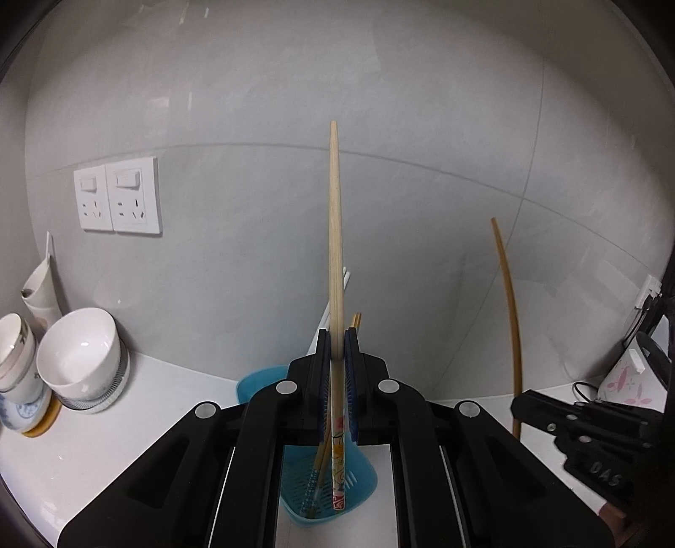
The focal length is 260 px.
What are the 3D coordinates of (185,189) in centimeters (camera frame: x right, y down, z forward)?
(-15.1, -8.8, 22.1)

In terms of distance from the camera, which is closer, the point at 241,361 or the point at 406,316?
the point at 406,316

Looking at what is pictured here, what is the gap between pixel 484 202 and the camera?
219 mm

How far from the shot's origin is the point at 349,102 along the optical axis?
0.598 ft

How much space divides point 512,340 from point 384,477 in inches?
10.01

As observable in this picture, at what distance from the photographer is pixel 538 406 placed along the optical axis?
113mm

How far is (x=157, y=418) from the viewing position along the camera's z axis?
0.898ft

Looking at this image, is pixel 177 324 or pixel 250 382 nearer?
pixel 250 382

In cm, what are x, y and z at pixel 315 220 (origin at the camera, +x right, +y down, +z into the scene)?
(-1.8, -5.2, 23.7)

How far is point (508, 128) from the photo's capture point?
17.8 cm

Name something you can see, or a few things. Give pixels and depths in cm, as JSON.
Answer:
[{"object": "wall", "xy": [252, 252], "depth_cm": 25.5}, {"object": "sockets", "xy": [118, 195], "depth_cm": 21.3}, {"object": "chopstick", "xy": [335, 235], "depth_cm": 13.7}]

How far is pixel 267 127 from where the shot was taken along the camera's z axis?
0.193m

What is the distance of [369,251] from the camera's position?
0.823ft

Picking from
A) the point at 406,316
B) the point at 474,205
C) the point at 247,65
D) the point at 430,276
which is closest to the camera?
the point at 247,65

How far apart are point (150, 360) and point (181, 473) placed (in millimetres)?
440

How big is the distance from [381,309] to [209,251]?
0.655 ft

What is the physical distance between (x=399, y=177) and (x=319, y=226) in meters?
0.086

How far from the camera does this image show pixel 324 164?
21.1 cm
